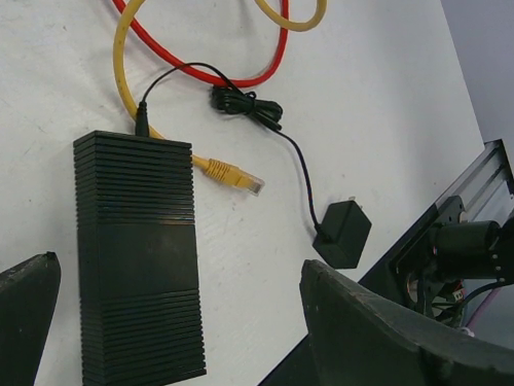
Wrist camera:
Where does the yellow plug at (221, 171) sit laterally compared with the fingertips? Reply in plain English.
That's 23 mm to the right.

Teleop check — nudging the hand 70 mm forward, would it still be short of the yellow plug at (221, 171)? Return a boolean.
true

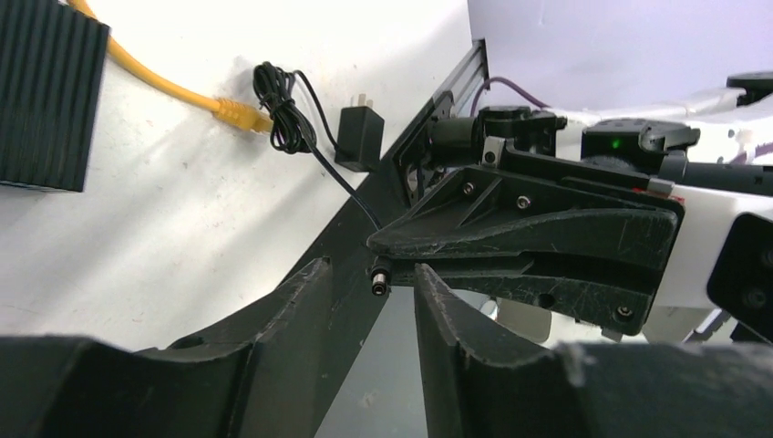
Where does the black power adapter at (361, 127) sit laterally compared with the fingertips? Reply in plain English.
That's 16 mm to the left.

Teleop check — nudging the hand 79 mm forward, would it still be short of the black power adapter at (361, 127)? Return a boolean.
true

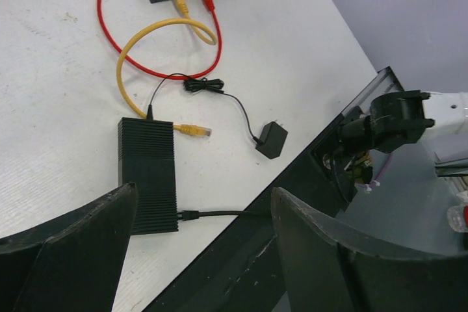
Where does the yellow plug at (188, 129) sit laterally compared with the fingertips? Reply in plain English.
That's 31 mm to the left.

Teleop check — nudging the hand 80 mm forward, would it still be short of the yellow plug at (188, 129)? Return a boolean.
true

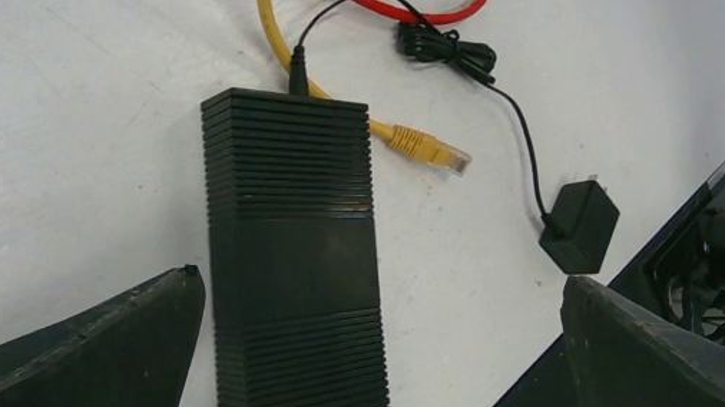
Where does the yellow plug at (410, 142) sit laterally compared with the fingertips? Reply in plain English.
That's 8 mm to the right.

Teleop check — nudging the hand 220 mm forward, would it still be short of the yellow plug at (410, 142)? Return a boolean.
false

